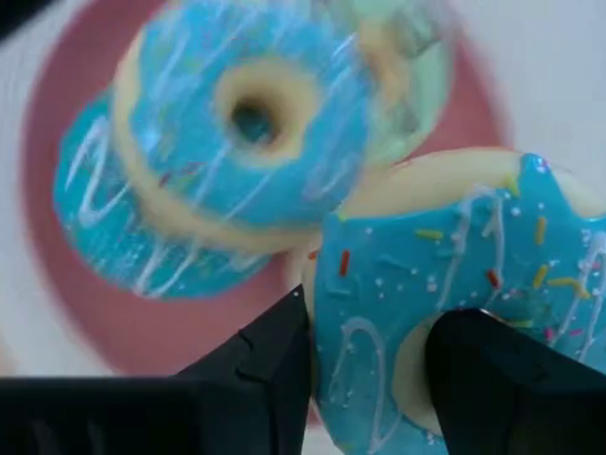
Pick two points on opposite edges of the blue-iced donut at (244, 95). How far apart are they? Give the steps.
True size: about 7.5 cm
Edge pixels: (113, 109), (365, 143)
Size in pixels = sqrt((365 - 113)^2 + (143 - 109)^2) = 254 px
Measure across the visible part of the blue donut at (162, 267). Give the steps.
True size: about 7.3 cm
Edge pixels: (62, 142), (211, 295)
Size in pixels = sqrt((211 - 62)^2 + (295 - 142)^2) = 214 px
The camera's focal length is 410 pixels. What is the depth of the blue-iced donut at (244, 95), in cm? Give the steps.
Distance = focal length * true size / size in pixels = 410 * 7.5 / 254 = 12.1 cm
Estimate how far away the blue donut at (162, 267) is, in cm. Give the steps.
Distance = focal length * true size / size in pixels = 410 * 7.3 / 214 = 14.0 cm
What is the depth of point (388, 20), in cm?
16.5
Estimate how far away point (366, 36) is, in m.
0.164
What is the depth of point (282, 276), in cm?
18.0
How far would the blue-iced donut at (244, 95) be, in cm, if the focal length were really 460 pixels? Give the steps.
Distance = focal length * true size / size in pixels = 460 * 7.5 / 254 = 13.6 cm
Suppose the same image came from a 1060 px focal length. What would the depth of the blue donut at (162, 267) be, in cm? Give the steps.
Distance = focal length * true size / size in pixels = 1060 * 7.3 / 214 = 36.2 cm
